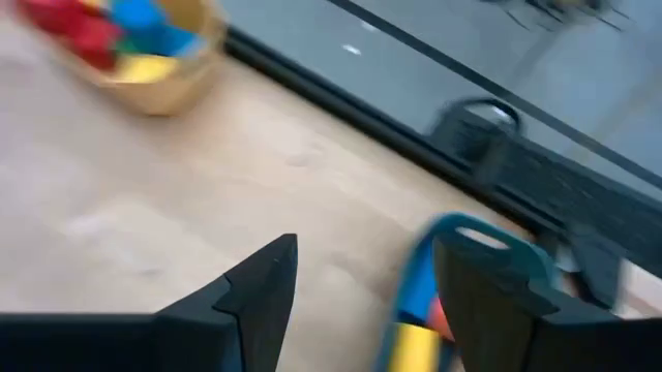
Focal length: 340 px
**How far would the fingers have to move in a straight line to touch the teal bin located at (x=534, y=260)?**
0.197 meters away.

